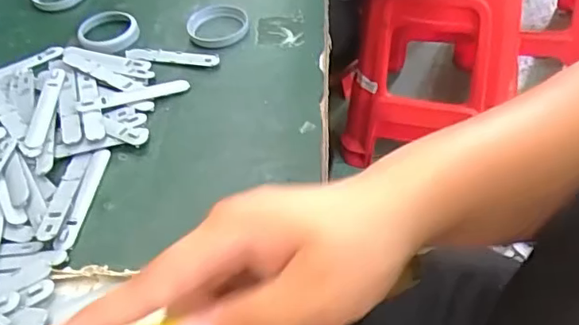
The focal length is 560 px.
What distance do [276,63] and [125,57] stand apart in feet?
0.485

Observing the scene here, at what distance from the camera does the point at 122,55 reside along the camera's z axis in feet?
1.768

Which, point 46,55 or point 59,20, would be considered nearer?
point 46,55

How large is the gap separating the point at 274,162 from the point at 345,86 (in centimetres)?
110.4

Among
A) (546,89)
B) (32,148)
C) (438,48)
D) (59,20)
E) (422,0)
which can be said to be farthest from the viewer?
(438,48)

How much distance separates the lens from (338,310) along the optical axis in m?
0.241

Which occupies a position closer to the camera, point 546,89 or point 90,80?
point 546,89

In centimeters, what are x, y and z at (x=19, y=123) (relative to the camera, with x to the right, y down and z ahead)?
(-22.1, -3.2, 46.1)

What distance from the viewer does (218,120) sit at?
1.535 feet

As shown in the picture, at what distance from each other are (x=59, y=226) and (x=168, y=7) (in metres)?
0.295

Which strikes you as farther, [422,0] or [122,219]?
[422,0]

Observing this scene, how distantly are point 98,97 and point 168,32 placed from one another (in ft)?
0.409

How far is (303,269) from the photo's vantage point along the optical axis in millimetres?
235

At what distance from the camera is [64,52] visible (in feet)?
1.769

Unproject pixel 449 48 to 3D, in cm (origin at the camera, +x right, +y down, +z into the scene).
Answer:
(44.8, -31.8, 154.7)

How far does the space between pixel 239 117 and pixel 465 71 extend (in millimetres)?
1279

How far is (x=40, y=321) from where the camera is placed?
0.337 m

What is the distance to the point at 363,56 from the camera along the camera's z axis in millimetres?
1272

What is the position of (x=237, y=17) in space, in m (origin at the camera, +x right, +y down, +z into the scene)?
(-0.053, -0.146, 0.561)

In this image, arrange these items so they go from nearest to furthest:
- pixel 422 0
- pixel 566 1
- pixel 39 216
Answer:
1. pixel 39 216
2. pixel 422 0
3. pixel 566 1

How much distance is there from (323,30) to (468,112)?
0.790 m

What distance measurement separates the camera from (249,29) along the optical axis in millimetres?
540

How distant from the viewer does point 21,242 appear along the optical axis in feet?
1.284
